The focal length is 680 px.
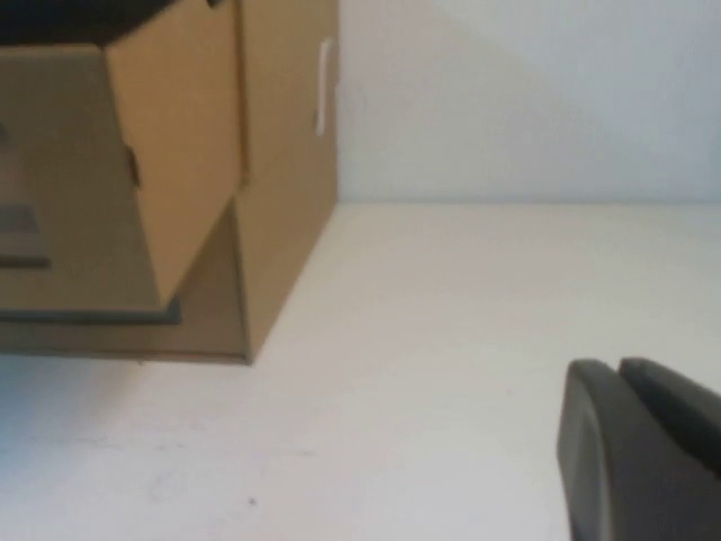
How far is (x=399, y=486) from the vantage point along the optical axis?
15.13 inches

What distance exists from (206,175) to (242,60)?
0.082 m

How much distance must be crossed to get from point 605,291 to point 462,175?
0.836 ft

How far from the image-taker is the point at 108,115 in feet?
0.870

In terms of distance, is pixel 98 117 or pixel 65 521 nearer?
pixel 98 117

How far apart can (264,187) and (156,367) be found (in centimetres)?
15.6

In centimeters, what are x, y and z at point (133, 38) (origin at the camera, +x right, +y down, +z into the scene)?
(-8.6, -9.5, 27.1)

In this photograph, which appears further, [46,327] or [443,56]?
[443,56]

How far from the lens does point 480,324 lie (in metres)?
0.542

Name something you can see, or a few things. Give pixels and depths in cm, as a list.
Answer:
- pale wall (530, 91): 72.7 cm

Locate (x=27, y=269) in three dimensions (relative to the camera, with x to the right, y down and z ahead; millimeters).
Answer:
(-148, -4, 313)

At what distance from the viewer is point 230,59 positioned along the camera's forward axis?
389 millimetres

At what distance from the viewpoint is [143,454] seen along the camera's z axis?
1.376 feet

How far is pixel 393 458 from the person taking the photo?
40.6 centimetres

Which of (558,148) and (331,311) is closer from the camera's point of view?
(331,311)

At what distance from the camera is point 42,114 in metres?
0.268

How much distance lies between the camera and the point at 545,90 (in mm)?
725

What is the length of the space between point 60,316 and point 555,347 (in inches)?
14.63
